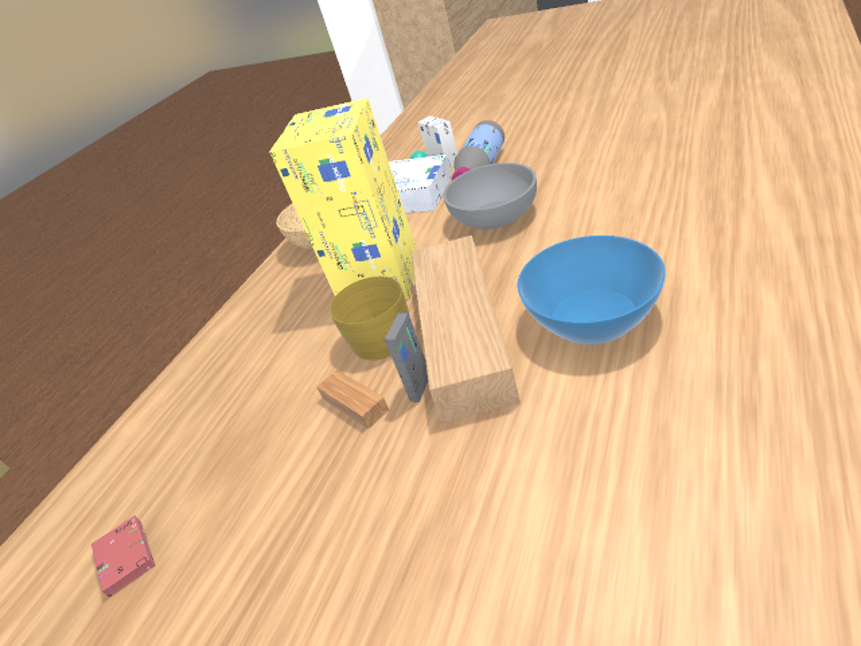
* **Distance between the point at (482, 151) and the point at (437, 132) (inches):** 3.4 inches
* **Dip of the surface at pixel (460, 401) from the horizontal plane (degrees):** 90 deg
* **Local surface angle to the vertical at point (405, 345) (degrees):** 0 deg
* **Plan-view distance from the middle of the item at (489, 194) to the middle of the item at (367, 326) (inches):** 9.3 inches
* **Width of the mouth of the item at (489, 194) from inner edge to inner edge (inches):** 4.2 inches
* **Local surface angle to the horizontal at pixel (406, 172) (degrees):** 0 deg
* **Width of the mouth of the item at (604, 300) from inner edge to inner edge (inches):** 4.9 inches
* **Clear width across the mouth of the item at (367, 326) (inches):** 2.8 inches
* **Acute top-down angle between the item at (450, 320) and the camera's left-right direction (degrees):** 84 deg
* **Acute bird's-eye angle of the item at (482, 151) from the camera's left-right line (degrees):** 70 deg
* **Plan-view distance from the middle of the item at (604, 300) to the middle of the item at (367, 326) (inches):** 8.4 inches
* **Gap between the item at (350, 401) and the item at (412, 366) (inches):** 0.8 inches
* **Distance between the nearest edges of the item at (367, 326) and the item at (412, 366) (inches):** 1.7 inches
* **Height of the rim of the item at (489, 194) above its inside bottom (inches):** 1.6 inches
